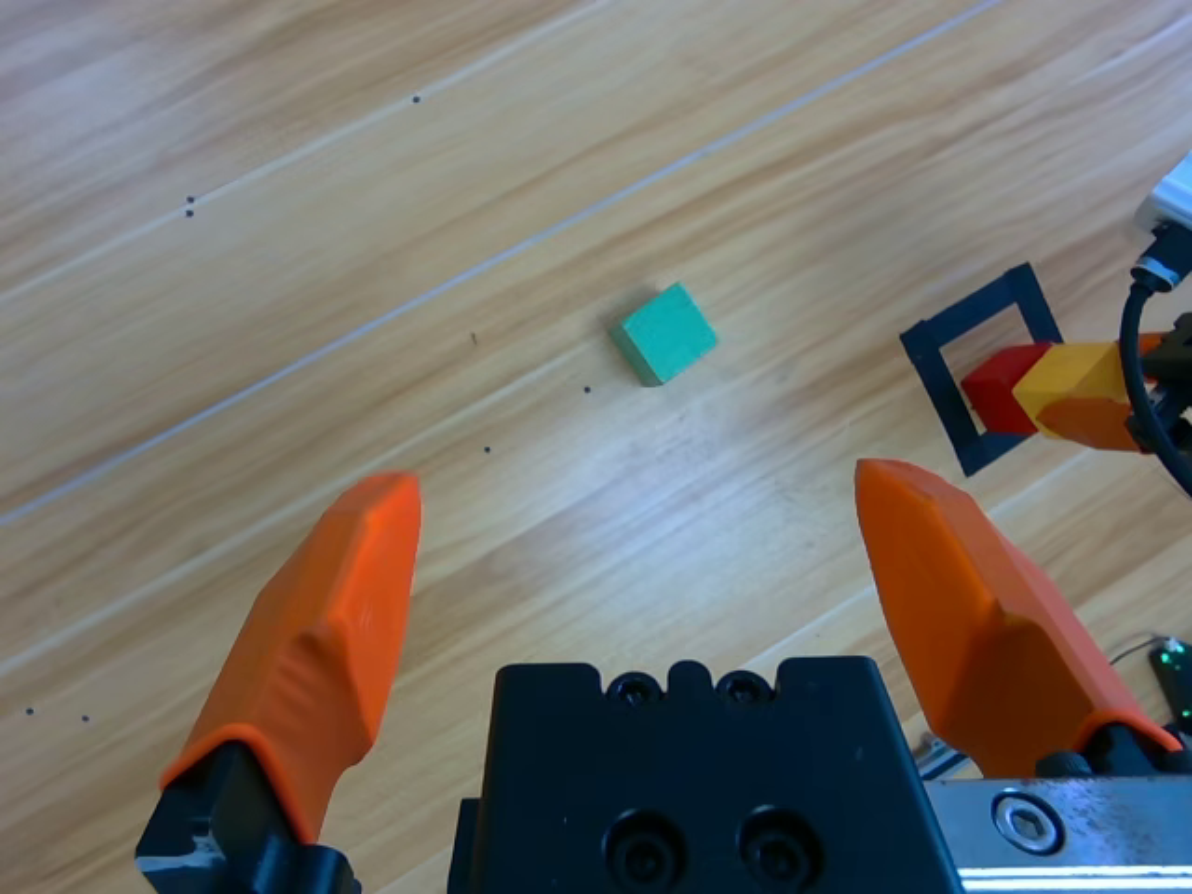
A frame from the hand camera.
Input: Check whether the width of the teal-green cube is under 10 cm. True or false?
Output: True.
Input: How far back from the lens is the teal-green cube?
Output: 39.1 cm.
